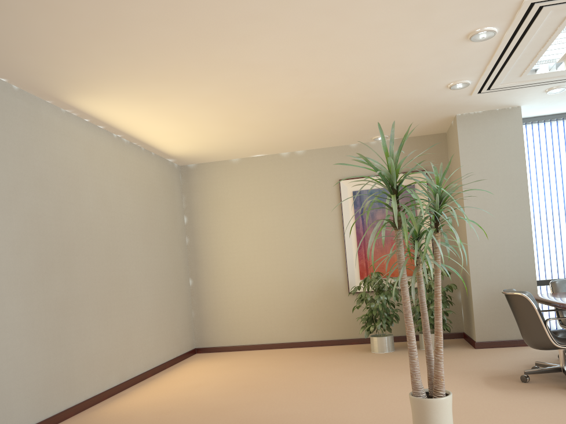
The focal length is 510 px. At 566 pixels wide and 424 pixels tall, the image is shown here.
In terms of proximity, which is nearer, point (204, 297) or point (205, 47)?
point (205, 47)

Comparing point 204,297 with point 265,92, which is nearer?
point 265,92

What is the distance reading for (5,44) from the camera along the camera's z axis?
12.8 ft

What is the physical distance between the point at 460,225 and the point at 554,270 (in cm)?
147

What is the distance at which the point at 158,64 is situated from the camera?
4457mm

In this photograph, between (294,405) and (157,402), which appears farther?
(157,402)

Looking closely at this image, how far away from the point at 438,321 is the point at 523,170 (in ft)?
14.1

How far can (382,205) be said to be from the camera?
7.69 meters

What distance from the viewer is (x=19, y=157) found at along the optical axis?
4.57 meters

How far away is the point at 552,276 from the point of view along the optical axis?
702cm

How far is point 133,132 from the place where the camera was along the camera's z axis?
6326 millimetres

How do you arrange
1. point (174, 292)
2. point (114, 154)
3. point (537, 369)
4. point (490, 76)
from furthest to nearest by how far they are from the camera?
point (174, 292) > point (114, 154) > point (490, 76) > point (537, 369)

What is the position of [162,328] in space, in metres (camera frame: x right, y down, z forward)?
(-1.67, 1.61, 6.95)

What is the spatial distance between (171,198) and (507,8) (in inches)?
209

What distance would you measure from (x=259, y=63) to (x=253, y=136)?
2.41 metres

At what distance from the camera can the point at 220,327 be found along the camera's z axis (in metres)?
8.01

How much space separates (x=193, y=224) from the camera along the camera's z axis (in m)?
8.25

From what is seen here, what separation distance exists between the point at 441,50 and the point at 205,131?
10.00 ft

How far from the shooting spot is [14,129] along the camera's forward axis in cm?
456

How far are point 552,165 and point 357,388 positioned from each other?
450cm

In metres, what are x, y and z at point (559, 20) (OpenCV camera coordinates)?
(2.22, -1.53, 4.27)

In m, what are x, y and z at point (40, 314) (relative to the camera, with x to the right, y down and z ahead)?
(-2.17, 0.92, 4.52)

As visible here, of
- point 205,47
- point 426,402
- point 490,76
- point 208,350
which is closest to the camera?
point 426,402
